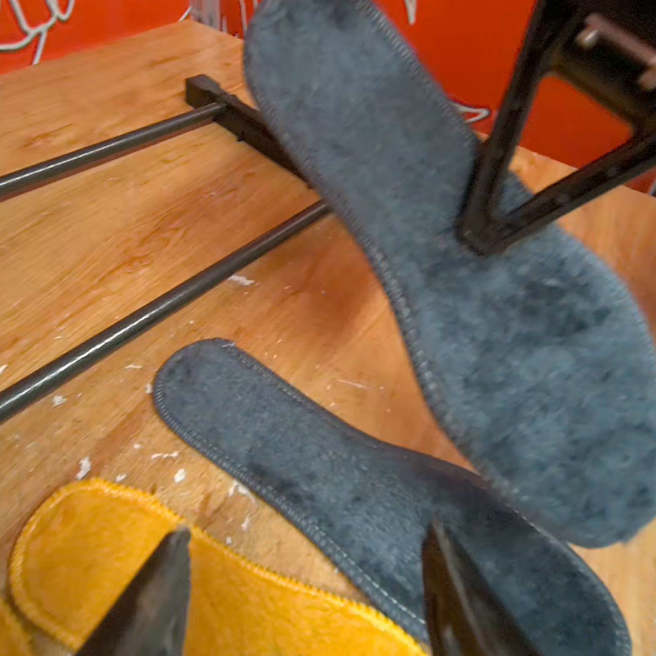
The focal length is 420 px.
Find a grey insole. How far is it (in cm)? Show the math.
Position in the image: (362, 492)
Edge pixels: (349, 578), (442, 461)
Size in the image = sqrt((442 - 349)^2 + (578 - 461)^2) = 149 px
Actual size: about 7.8 cm
Depth = focal length * actual size / size in the image = 420 * 7.8 / 149 = 22.0 cm
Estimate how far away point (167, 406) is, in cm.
23.9
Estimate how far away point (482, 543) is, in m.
0.207
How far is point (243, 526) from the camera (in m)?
0.208
